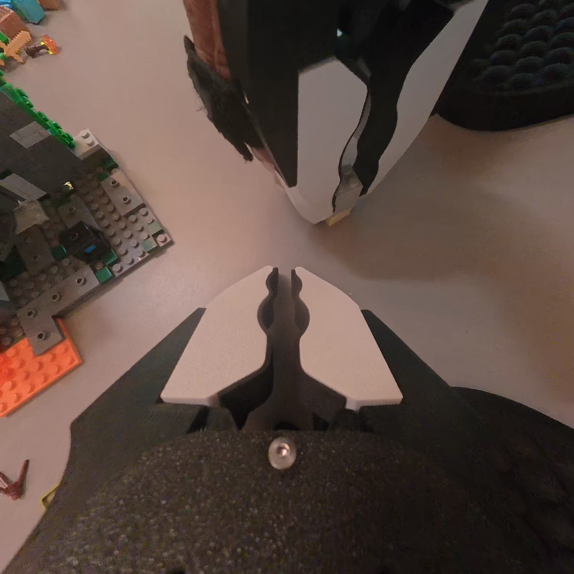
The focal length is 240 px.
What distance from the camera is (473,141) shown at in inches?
6.59

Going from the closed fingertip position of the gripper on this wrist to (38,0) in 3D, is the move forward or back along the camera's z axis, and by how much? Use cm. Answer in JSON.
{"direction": "forward", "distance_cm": 7.1}

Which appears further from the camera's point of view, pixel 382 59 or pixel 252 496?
pixel 382 59

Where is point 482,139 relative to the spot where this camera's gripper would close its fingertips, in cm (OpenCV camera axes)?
(13.8, -9.3, 2.4)

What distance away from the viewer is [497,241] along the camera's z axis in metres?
0.149

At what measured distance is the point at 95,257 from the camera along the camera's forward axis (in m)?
0.150

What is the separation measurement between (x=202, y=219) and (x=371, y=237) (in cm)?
11.1

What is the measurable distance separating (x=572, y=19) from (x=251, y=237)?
0.263 m

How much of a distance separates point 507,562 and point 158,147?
240 millimetres

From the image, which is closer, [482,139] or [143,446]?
[143,446]

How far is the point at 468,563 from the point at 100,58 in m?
0.342

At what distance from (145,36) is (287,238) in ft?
0.743

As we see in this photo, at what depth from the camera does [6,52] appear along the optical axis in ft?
0.648

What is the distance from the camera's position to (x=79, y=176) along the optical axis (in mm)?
168

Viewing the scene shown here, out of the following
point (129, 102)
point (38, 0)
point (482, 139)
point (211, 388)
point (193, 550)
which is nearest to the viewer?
point (193, 550)

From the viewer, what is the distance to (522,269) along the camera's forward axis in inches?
5.65

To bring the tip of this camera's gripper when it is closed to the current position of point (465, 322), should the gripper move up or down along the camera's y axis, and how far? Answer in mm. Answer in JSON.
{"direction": "down", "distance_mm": 30}

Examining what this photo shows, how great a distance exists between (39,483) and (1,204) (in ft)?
0.541

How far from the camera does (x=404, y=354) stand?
3.01 inches

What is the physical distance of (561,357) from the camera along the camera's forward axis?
13.0cm

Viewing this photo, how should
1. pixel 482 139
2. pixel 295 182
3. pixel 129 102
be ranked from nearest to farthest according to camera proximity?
pixel 295 182 < pixel 482 139 < pixel 129 102

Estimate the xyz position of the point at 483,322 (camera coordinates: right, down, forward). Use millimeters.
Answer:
(112, 20, 137)

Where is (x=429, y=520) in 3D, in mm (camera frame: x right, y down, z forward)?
(24, 40, 41)

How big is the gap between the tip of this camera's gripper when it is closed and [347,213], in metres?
0.056

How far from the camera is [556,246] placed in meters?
0.146

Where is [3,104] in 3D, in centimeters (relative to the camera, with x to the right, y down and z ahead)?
(-14.3, -9.2, 12.1)

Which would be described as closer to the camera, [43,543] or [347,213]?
[43,543]
